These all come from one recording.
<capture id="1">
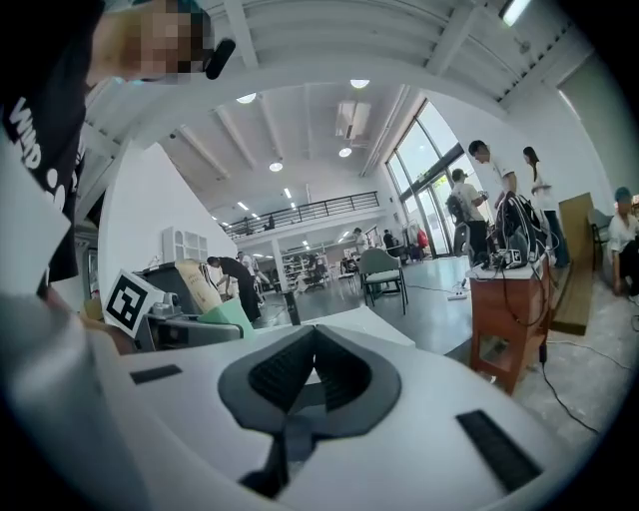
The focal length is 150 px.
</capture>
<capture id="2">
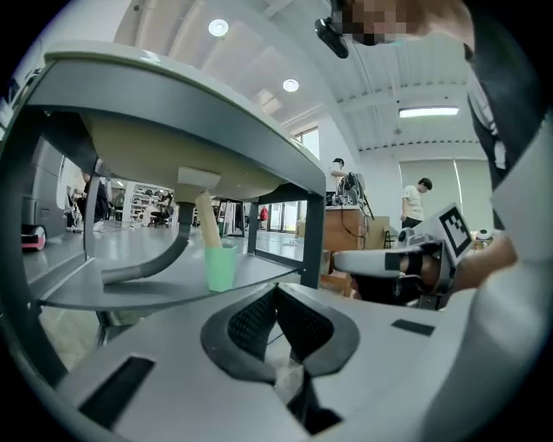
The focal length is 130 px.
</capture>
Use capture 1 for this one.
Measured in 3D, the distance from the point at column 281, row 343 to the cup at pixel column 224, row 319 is 0.13m.
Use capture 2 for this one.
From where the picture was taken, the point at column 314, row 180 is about 0.36m away.
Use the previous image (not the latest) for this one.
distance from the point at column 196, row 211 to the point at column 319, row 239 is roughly 4.87m
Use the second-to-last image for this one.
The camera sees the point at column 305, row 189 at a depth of 6.78m.
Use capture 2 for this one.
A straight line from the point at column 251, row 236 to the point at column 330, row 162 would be 4.23m long.
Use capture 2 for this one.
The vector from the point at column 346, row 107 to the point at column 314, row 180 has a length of 2.58m.
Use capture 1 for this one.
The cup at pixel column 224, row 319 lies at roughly 0.16m from the camera.
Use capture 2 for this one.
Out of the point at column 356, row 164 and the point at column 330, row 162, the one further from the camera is the point at column 330, row 162.
